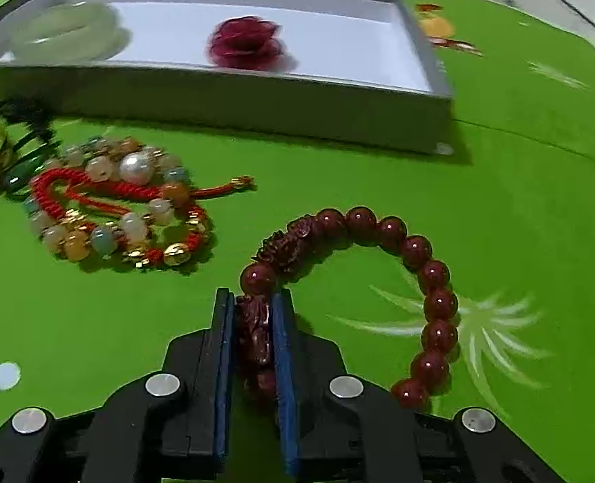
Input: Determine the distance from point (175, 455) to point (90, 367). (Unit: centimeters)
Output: About 6.6 centimeters apart.
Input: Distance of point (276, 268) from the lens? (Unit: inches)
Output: That's 5.6 inches.
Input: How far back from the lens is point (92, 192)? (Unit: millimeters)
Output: It's roughly 154 millimeters from the lens.
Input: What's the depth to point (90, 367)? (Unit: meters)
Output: It's about 0.114 meters away.
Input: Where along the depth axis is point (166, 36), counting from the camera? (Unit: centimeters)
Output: I'd estimate 24.9 centimeters.
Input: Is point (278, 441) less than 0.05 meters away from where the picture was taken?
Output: no
